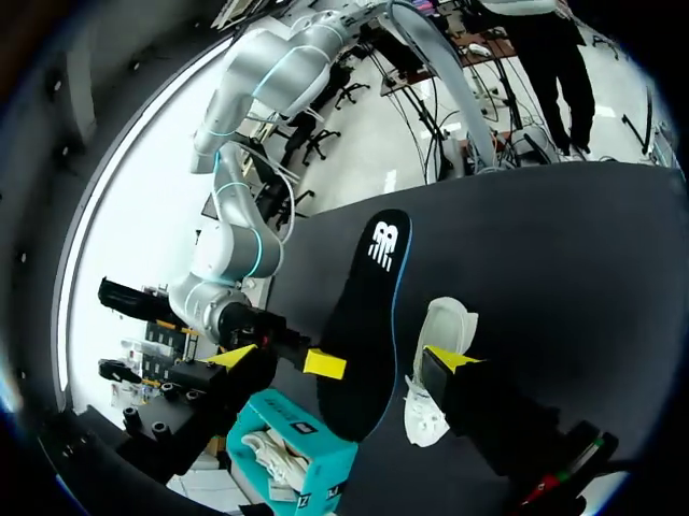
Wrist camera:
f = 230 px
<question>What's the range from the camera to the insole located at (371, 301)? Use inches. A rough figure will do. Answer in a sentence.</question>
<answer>Looking through the camera, the insole located at (371, 301) is about 9 in away.</answer>
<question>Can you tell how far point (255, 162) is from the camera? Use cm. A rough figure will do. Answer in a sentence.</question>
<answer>Point (255, 162) is at a depth of 223 cm.</answer>
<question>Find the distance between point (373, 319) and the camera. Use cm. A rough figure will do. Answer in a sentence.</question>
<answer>The range from the camera to point (373, 319) is 22 cm.</answer>
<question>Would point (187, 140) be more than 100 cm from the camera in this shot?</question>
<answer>yes</answer>
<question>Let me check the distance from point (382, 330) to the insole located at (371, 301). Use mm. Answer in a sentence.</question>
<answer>The distance separating point (382, 330) and the insole located at (371, 301) is roughly 32 mm.</answer>
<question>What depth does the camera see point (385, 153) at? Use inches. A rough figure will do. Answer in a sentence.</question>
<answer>Point (385, 153) is at a depth of 79 in.</answer>
